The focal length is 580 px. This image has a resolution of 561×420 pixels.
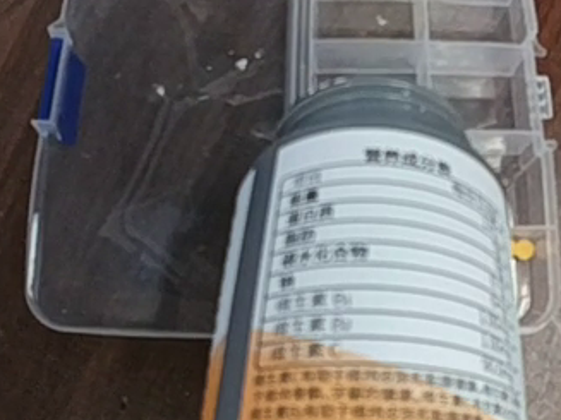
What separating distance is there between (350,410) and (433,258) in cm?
2.4

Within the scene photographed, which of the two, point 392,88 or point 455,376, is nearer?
point 455,376

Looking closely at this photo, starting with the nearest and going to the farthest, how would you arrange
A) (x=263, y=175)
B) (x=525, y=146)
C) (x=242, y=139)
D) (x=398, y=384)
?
(x=398, y=384) < (x=263, y=175) < (x=525, y=146) < (x=242, y=139)

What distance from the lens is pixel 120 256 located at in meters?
0.16

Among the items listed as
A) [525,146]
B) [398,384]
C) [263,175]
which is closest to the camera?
[398,384]

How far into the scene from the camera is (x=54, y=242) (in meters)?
0.17

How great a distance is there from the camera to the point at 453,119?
9.7 cm

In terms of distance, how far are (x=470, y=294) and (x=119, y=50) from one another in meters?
0.14

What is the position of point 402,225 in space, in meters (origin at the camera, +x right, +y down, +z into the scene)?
(0.017, 0.002, 0.079)

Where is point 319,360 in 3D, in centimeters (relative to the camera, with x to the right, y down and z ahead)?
(0.5, 1.8, 6.9)

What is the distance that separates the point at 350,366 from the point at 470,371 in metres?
0.02

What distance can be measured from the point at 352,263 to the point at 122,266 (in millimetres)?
101

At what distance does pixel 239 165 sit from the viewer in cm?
16.2

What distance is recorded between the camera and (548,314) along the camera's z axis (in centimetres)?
14.4

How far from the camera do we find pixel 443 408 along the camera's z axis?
0.211 ft

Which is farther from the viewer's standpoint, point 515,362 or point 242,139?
point 242,139

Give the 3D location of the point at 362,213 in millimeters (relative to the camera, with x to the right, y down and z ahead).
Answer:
(12, 0, 81)

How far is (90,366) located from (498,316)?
0.12 m

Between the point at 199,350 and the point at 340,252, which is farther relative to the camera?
the point at 199,350

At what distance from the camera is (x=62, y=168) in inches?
6.57

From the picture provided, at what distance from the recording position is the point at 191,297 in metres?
0.16

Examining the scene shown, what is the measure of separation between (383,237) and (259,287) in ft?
0.06

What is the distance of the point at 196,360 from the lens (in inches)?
6.10
